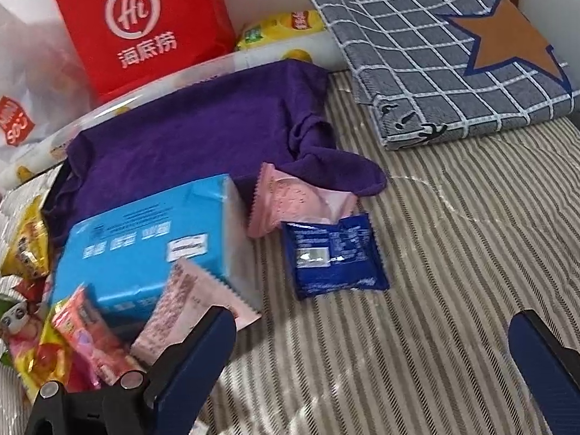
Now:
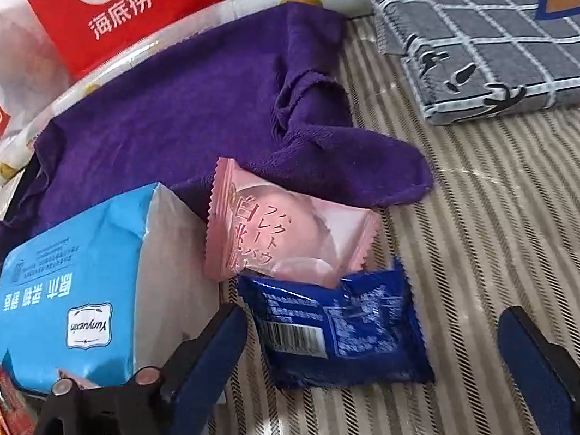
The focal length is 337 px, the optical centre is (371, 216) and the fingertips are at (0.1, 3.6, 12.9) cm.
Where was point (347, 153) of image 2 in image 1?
[338, 164]
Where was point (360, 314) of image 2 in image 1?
[348, 237]
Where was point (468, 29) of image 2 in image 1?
[413, 87]
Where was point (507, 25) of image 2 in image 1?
[441, 82]
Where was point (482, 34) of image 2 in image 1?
[421, 90]
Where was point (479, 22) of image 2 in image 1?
[421, 81]
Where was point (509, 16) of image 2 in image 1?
[444, 74]
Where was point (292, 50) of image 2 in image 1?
[297, 99]
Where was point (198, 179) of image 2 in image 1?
[247, 175]
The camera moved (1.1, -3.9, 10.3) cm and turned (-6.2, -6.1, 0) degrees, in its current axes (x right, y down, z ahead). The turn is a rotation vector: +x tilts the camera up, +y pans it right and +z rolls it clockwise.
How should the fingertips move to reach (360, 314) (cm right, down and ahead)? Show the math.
Same point in image 1: (348, 237)
Lens distortion: small
With the camera's turn undone = (348, 237) rotated by (6.2, 6.1, 0) degrees = (384, 200)
Parallax in y = 200 - 314 = -114 px
Pixels from centre = 200 - 216 = -16 px
Depth = (focal length * move down - pixels from centre * move ahead) / parallax = (337 * (-3.9) - (-16) * 10.3) / (-114) = (-1314.3 - (-164.8)) / (-114) = -1149.5 / (-114) = 10.1 cm
Right of the camera = (x - centre x) * depth / focal length = (360 - 371) * 10.1 / 337 = -0.3 cm
Down from the camera = (y - centre y) * depth / focal length = (314 - 216) * 10.1 / 337 = 2.9 cm
From the fingertips = (right, down, depth) - fingertips = (-0.3, 2.9, 10.1) - (0.1, 3.6, 12.9) = (-0.4, -0.7, -2.8) cm
If I closed now, would that point be between the fingertips? maybe
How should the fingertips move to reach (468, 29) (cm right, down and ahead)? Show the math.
Same point in image 1: (413, 87)
Lens distortion: too large to triangulate
Depth: about 17.4 cm
Right of the camera: about 5.8 cm
Down from the camera: about -11.3 cm
From the fingertips = (right, down, depth) - fingertips = (5.8, -11.3, 17.4) - (0.1, 3.6, 12.9) = (5.7, -14.9, 4.5) cm
If I closed now, would that point be between the fingertips? no
